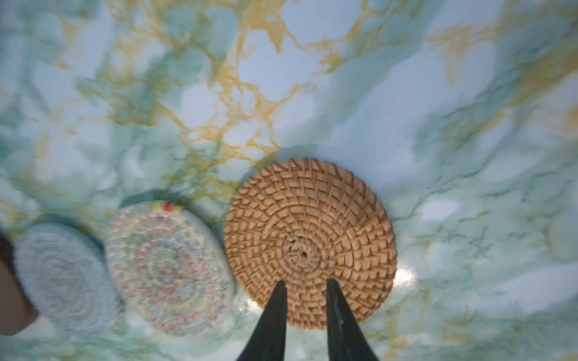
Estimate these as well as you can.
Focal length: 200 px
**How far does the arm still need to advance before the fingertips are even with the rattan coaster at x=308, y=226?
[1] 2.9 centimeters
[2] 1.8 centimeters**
[1] 2.9 centimeters

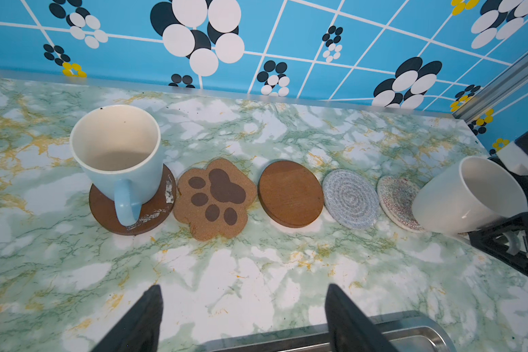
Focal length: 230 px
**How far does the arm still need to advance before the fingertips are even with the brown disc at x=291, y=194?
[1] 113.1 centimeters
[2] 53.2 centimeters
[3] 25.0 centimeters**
[3] 25.0 centimeters

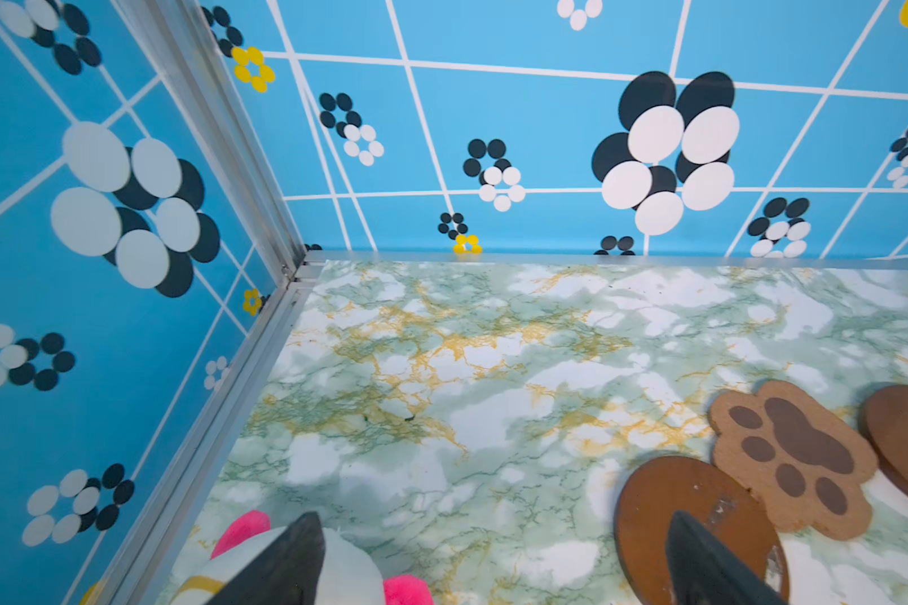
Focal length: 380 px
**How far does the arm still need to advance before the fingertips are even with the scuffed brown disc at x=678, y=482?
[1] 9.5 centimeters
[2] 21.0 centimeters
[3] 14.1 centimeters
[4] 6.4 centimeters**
[3] 14.1 centimeters

